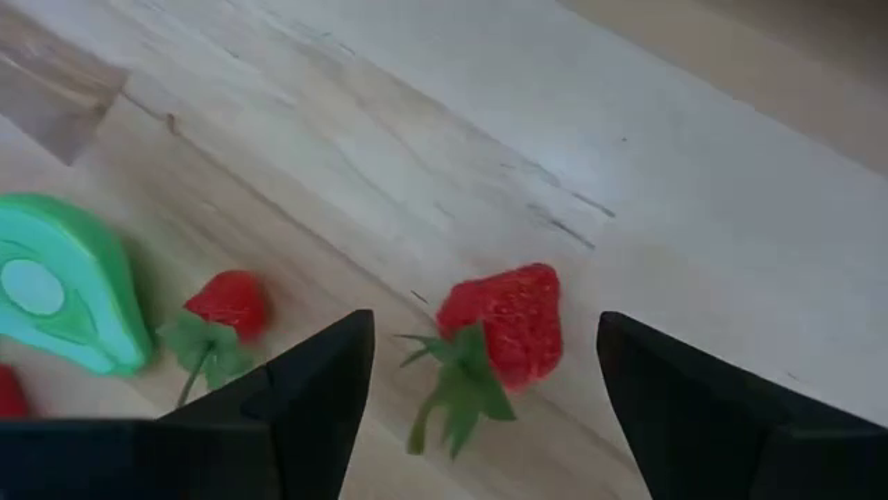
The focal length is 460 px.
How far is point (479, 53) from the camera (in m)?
0.136
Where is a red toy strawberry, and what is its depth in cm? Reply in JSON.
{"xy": [219, 320], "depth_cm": 12.5}
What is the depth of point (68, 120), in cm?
16.3
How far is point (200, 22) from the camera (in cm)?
15.5
